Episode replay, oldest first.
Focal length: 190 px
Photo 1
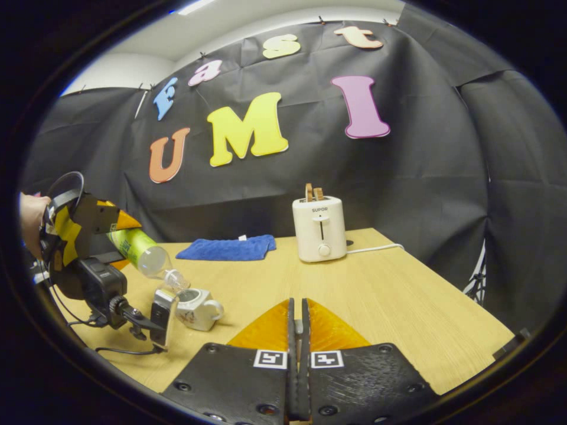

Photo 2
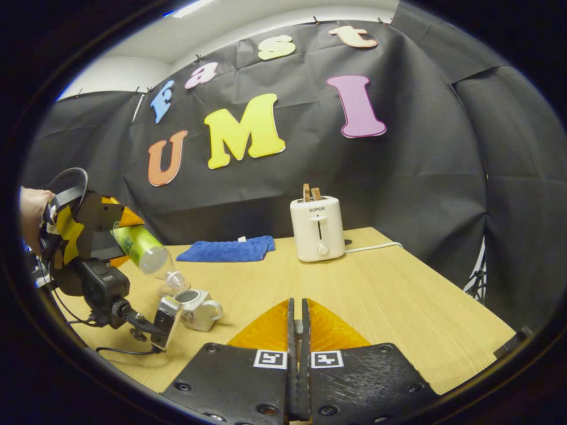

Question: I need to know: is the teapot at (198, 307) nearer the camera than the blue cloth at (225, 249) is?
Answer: Yes

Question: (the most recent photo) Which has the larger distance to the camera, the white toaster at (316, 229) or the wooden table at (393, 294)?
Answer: The white toaster

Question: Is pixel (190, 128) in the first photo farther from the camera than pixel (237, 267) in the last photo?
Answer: Yes

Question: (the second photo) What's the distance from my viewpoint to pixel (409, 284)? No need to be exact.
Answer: Approx. 25 centimeters

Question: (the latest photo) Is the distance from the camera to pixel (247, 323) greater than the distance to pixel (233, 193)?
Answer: No

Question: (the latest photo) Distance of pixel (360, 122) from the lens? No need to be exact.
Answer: Approx. 53 centimeters

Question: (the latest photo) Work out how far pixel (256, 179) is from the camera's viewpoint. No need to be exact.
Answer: Approx. 70 centimeters

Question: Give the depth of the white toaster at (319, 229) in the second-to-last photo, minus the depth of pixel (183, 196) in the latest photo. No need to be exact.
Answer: -37 centimeters

